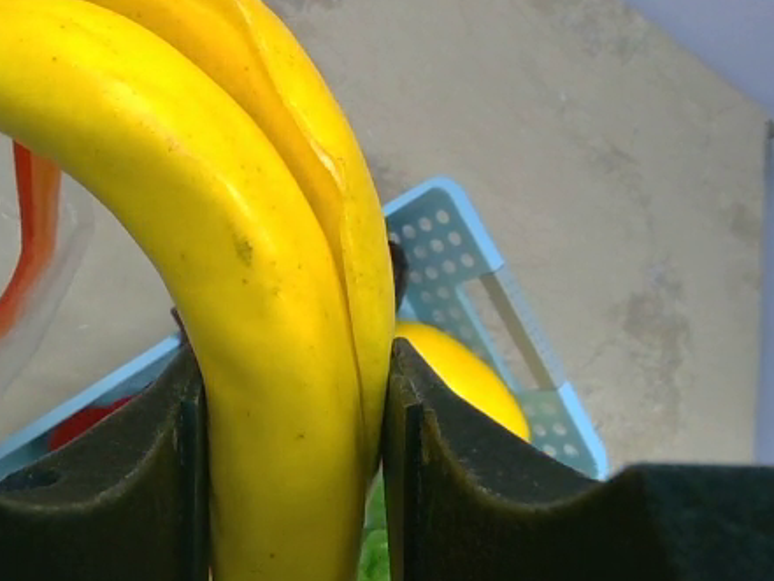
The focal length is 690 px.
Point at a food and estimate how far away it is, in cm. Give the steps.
Position in the image: (455, 364)
Endpoints: (413, 322), (528, 437)
Apparent span = sqrt((528 - 413)^2 + (437 - 322)^2) = 163 px
True span: about 10.0 cm
Distance = focal length * true span / apparent span = 690 * 10.0 / 163 = 42.3 cm
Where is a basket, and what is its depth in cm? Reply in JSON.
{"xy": [458, 269], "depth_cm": 41.1}
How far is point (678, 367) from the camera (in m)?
0.59
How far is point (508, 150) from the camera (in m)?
0.54
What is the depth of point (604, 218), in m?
0.58
